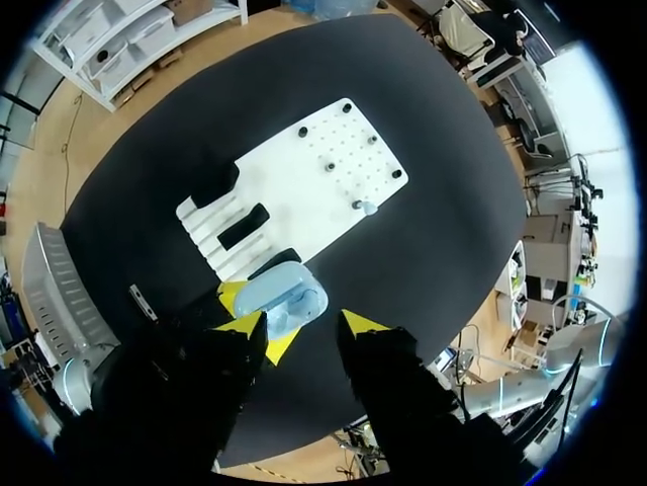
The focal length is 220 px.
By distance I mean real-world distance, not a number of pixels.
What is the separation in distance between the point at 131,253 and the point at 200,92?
0.869ft

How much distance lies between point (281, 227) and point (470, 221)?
1.127 feet

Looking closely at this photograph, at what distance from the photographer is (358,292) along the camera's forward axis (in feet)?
0.946

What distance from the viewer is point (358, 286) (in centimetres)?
28.8

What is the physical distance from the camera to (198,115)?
0.245 meters

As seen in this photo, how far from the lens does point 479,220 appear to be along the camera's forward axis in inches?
12.86

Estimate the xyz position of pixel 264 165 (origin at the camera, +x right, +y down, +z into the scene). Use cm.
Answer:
(-5.9, -8.9, 25.7)

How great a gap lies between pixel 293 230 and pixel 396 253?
154 mm

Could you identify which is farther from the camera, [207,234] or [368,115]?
[368,115]

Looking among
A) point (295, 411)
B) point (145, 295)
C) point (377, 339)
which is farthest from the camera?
point (295, 411)

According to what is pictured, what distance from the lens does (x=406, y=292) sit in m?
0.302

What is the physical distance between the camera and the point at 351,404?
0.292 meters

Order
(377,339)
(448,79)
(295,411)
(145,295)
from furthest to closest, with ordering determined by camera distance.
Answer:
1. (448,79)
2. (295,411)
3. (145,295)
4. (377,339)

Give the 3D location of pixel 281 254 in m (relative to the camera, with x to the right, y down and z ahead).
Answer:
(-0.033, 0.021, 0.239)

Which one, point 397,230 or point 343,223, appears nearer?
point 343,223

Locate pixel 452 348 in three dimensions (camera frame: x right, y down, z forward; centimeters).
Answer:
(72.1, 57.3, 80.0)

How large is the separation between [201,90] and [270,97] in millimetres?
115

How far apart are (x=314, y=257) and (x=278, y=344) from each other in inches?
6.18

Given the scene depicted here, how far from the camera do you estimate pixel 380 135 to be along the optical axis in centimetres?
28.8

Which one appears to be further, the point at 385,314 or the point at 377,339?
the point at 385,314

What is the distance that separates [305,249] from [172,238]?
0.182m

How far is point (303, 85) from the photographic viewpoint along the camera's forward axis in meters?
0.267

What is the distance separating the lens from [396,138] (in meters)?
0.292
